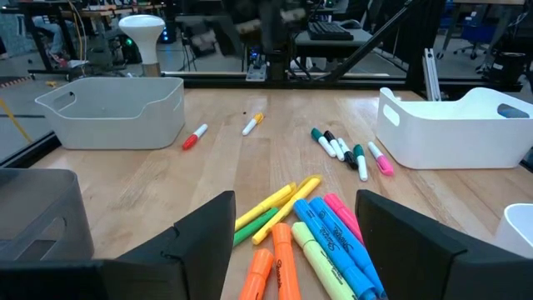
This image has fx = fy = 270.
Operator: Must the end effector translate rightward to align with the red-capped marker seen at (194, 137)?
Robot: no
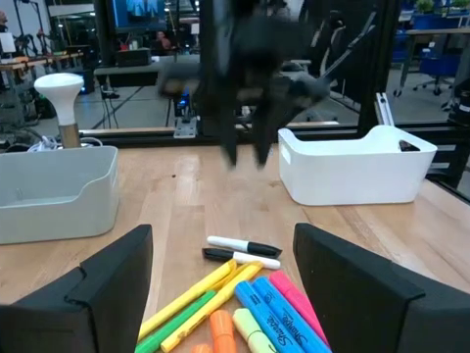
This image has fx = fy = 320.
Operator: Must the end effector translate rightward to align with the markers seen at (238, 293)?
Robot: yes
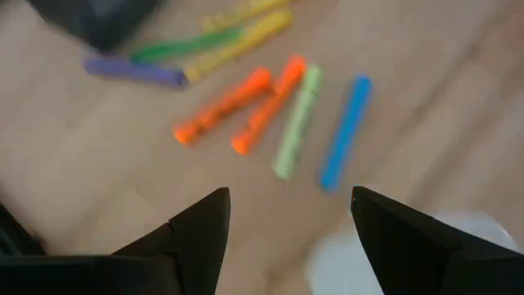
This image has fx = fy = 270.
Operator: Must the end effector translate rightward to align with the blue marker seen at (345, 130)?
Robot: yes
